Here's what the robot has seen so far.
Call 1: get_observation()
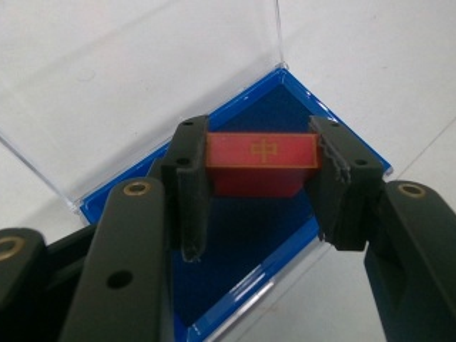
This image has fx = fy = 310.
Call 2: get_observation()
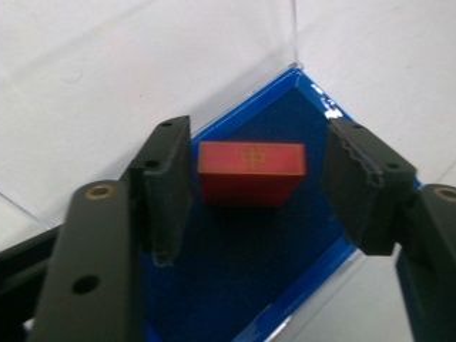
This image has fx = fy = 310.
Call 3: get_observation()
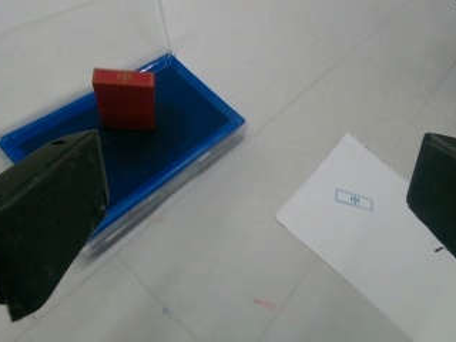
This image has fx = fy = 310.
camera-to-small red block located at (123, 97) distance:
176 millimeters
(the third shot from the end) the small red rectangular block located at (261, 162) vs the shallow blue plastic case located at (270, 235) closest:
The small red rectangular block
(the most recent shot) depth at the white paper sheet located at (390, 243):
218 millimeters
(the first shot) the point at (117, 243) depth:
61 millimeters
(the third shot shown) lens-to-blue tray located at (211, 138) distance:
211 millimeters
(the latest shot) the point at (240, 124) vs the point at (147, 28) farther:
The point at (147, 28)
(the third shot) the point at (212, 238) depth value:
194 millimeters
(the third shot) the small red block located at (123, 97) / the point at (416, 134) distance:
256 millimeters
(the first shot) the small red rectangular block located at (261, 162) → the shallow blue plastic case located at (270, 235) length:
55 millimeters
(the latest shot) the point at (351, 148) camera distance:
253 millimeters
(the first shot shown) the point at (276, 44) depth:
206 millimeters
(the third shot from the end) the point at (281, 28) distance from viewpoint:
212 millimeters
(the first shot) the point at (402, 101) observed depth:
190 millimeters
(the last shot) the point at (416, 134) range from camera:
279 millimeters
